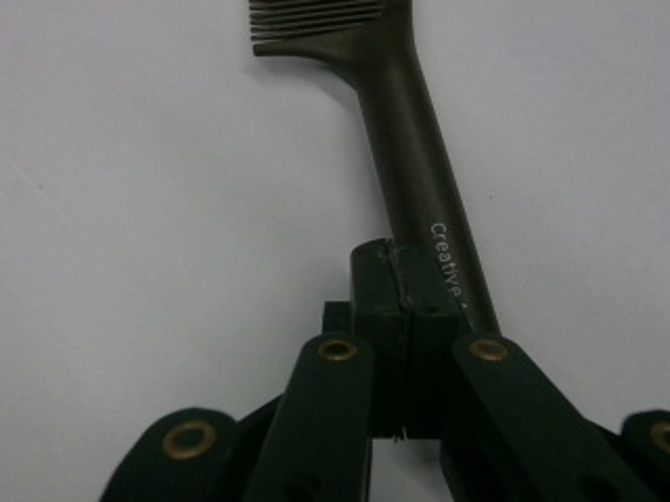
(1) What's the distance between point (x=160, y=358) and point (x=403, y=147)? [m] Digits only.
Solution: 0.08
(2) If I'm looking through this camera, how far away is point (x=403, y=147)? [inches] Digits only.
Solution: 4
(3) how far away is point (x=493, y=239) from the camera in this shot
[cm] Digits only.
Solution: 13
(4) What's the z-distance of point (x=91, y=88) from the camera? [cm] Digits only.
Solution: 13
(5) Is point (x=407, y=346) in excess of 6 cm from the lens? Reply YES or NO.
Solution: YES.
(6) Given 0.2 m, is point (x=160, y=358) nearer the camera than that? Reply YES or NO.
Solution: YES.
